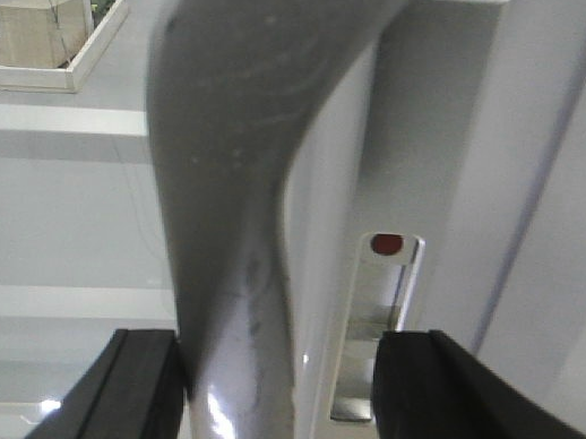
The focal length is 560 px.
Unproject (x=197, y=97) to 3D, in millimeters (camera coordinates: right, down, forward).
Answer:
(-11, -13, 62)

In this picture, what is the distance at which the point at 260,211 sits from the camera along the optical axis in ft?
0.226

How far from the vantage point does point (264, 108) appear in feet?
0.200

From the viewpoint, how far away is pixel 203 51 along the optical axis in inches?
2.36

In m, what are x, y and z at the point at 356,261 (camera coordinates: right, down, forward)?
(0.018, 0.012, 0.161)

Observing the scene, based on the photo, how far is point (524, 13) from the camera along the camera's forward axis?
6.64 inches

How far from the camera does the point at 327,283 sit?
0.166 meters

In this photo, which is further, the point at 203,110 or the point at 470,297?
the point at 470,297

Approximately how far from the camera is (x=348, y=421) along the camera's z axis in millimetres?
198

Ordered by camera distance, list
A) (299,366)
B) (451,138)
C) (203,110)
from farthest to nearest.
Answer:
(299,366) → (451,138) → (203,110)

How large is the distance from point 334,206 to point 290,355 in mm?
71

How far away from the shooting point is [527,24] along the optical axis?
0.559 ft

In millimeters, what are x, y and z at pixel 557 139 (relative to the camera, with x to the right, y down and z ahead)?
(87, -26, 188)

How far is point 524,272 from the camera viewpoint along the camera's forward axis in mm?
208

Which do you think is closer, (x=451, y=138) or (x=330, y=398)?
(x=451, y=138)

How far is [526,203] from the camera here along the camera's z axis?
0.199m

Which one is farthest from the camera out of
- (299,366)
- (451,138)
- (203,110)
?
(299,366)

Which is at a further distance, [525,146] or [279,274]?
[525,146]

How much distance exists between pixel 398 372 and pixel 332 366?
93 mm

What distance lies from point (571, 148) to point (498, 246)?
0.043 meters

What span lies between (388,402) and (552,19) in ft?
0.429

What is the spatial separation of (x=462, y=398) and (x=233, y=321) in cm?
3.6

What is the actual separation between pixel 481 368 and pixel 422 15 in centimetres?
7.4
